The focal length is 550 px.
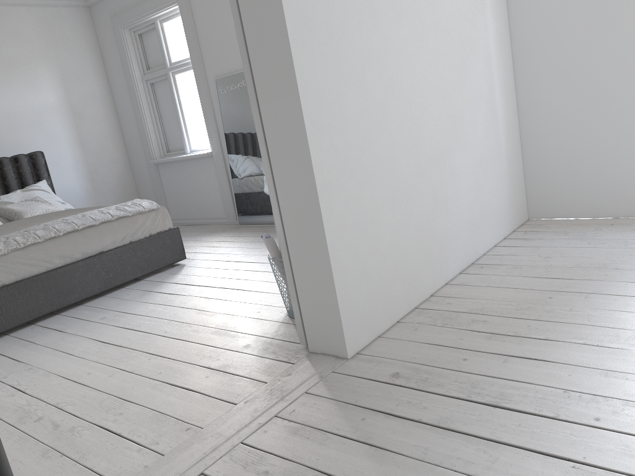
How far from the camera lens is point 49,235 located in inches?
151

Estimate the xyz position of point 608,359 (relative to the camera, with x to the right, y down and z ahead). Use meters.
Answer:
(1.05, 0.45, 1.99)

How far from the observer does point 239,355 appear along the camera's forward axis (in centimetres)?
262

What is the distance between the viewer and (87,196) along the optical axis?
21.8 feet

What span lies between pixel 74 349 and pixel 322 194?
1.85 metres

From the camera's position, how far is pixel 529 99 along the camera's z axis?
3.79 meters

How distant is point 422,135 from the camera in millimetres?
2845

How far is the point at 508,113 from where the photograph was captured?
3730 millimetres

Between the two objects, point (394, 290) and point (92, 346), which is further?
point (92, 346)

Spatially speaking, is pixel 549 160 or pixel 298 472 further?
pixel 549 160

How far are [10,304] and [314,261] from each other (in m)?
2.41

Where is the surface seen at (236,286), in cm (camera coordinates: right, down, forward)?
(-55, 34, 374)

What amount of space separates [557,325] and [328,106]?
1.33 meters

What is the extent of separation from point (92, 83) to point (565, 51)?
17.7 feet

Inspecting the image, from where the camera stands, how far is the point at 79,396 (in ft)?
8.20

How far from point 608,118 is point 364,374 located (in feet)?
8.20

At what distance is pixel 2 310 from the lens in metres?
3.58

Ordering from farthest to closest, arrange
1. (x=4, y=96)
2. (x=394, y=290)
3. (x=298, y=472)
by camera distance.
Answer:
1. (x=4, y=96)
2. (x=394, y=290)
3. (x=298, y=472)

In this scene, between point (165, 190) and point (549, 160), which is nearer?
point (549, 160)

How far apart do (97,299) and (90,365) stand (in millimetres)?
1350

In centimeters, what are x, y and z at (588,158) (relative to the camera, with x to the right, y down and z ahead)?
(181, -52, 367)

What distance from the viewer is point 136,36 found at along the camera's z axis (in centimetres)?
641

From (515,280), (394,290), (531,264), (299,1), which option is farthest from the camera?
(531,264)
